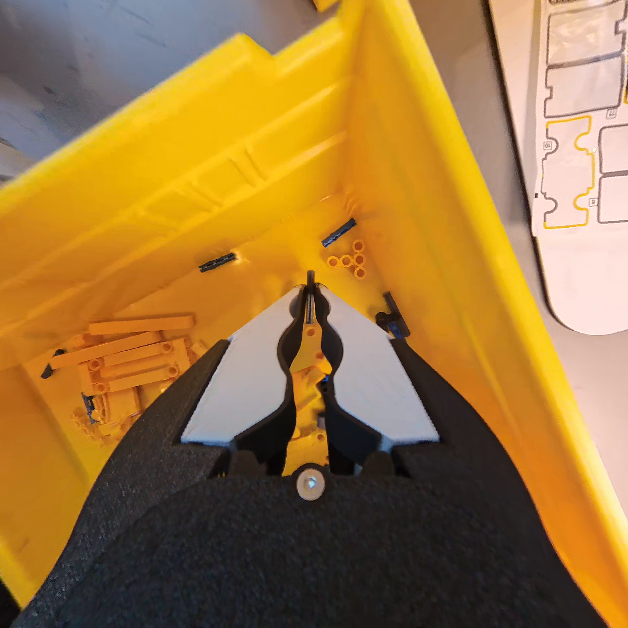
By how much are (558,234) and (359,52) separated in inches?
5.83

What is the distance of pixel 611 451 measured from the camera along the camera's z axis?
172mm

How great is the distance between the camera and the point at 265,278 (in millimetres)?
170

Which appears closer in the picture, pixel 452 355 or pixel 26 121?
pixel 452 355

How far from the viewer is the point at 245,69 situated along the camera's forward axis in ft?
0.219

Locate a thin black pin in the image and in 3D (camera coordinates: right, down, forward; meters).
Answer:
(309, 276), at (-0.002, -0.021, 0.145)

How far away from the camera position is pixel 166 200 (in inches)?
3.86

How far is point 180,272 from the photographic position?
0.165m

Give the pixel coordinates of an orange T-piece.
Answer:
(353,261)

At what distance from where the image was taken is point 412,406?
2.81 inches

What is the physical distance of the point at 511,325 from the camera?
0.072 metres

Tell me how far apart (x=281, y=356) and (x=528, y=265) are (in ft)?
0.545

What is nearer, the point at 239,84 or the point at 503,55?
the point at 239,84

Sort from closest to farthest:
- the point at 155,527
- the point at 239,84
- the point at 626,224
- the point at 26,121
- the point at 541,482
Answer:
the point at 155,527
the point at 239,84
the point at 541,482
the point at 626,224
the point at 26,121

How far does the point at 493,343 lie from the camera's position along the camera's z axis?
8.5 cm

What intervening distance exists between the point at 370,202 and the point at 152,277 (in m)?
0.129

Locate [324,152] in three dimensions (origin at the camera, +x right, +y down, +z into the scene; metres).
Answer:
(0.005, -0.071, 0.116)

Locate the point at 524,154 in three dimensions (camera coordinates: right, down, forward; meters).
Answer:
(0.118, -0.090, 0.148)

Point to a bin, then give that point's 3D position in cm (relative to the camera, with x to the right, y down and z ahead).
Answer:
[451,249], at (4.3, -2.0, 8.3)

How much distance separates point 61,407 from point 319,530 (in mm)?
237
